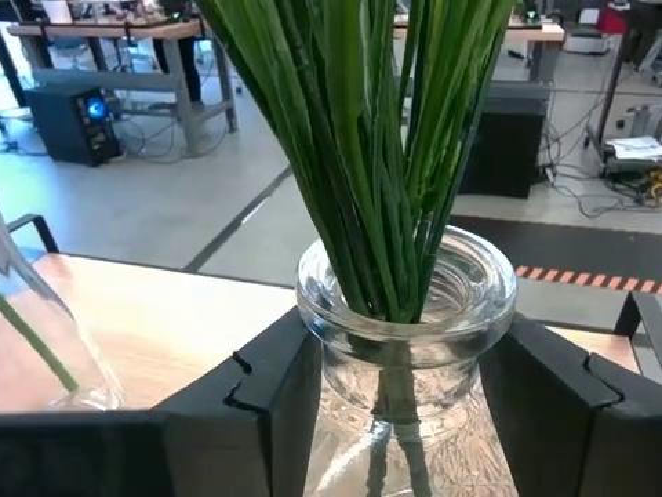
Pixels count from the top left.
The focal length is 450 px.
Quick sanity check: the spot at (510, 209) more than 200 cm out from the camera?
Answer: yes
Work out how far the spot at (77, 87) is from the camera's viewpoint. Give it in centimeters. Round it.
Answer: 307 cm
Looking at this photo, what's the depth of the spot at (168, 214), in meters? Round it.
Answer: 2.59 m
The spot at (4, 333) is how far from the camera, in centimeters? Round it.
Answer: 18 cm
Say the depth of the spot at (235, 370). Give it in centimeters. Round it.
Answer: 7 cm
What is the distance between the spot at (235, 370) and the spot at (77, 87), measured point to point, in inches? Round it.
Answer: 141 in
